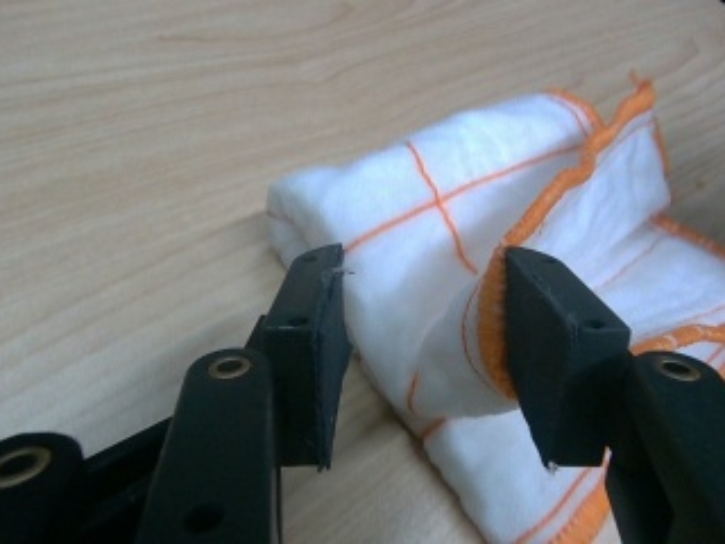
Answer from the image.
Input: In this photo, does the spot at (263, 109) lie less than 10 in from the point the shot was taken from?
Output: Yep
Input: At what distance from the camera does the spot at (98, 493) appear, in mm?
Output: 61 mm.
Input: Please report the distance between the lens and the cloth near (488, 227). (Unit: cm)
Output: Depth: 13.4 cm.
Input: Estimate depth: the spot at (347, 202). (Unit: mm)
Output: 123 mm.
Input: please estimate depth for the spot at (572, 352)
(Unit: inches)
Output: Roughly 2.7 in.
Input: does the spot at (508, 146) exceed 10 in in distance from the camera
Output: Nope
